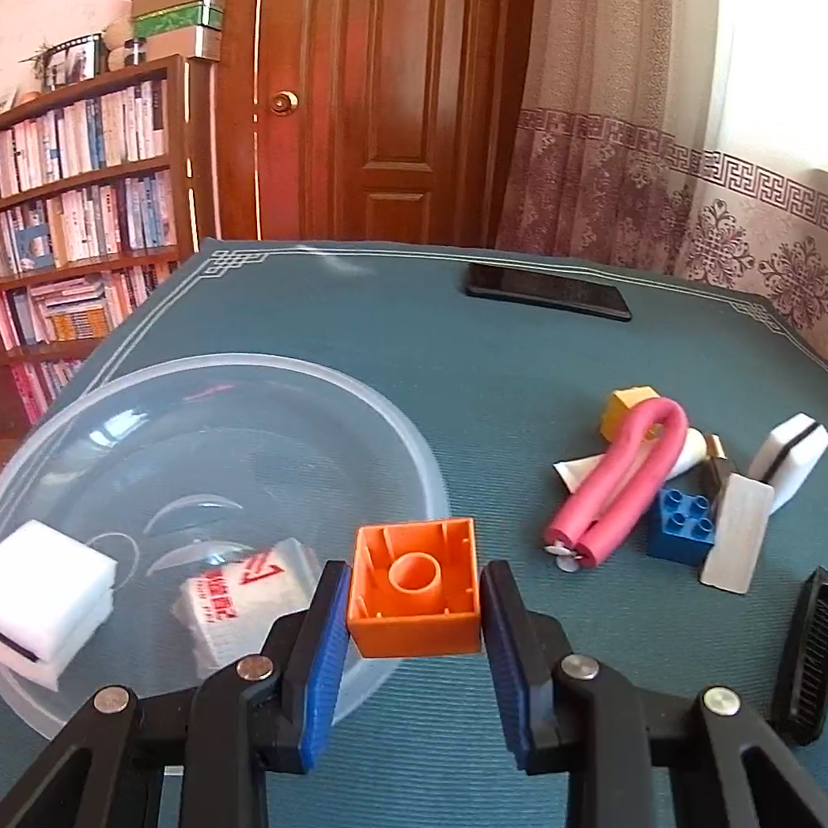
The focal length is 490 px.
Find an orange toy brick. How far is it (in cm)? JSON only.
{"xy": [413, 591], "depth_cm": 10.7}
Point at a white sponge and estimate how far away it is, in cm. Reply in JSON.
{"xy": [37, 599], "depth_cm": 12.5}
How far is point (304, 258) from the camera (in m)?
0.497
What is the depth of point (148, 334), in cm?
36.3
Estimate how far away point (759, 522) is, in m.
0.202
